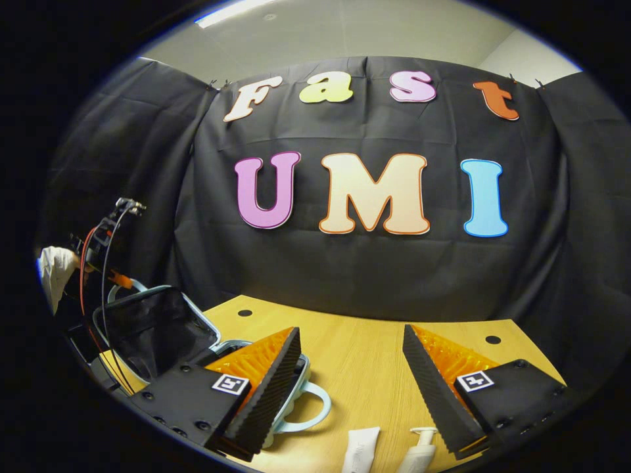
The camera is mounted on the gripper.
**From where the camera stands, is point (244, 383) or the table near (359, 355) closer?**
point (244, 383)

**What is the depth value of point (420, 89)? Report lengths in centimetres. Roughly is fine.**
about 61 centimetres

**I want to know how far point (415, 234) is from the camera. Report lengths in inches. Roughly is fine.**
about 25 inches

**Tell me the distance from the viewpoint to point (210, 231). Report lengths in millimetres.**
about 940 millimetres

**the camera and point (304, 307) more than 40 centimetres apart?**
yes

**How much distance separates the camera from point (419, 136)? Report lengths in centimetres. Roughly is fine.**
about 63 centimetres

